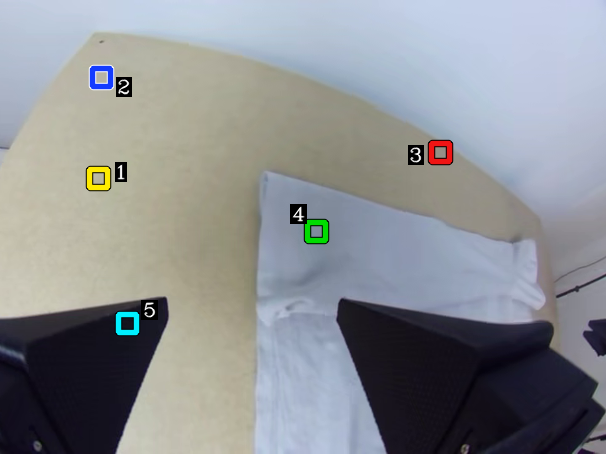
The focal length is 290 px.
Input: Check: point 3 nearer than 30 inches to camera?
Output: Yes
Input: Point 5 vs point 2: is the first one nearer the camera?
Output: Yes
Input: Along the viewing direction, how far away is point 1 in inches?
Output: 8.1
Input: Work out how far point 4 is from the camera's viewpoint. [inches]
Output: 11.1
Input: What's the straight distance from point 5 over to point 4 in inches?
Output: 8.9
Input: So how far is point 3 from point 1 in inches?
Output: 20.6
